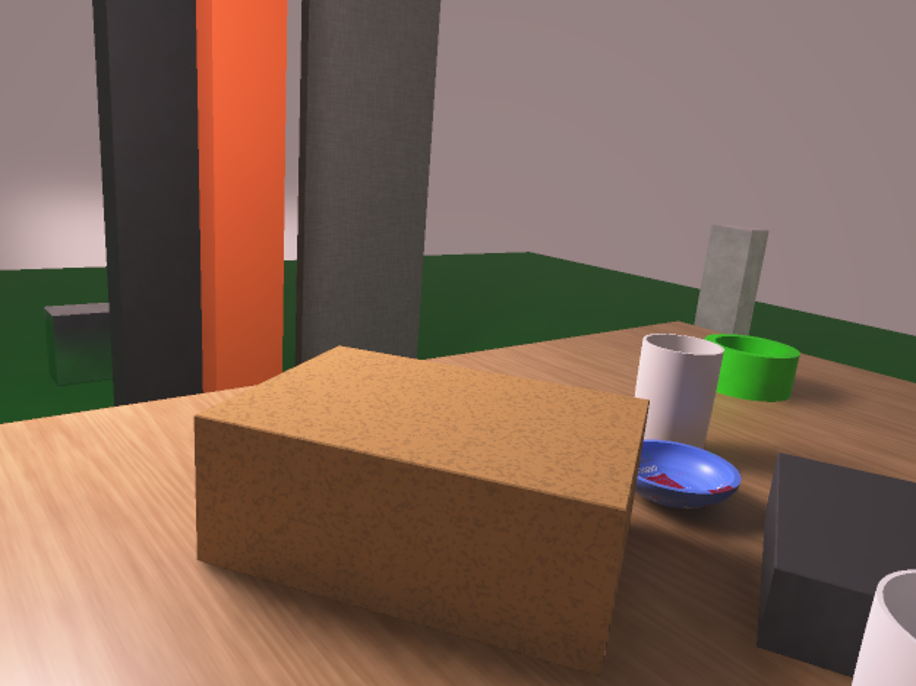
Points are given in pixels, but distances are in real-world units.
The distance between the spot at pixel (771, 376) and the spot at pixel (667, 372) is 25 cm.
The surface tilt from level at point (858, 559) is 0 degrees.
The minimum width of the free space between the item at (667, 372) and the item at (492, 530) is 11 cm.
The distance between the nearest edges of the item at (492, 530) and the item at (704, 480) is 1 cm.
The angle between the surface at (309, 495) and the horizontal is 90 degrees.
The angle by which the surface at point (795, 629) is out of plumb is 0 degrees.
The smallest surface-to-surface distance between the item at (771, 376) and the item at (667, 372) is 17 cm.
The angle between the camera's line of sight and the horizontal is 15 degrees.
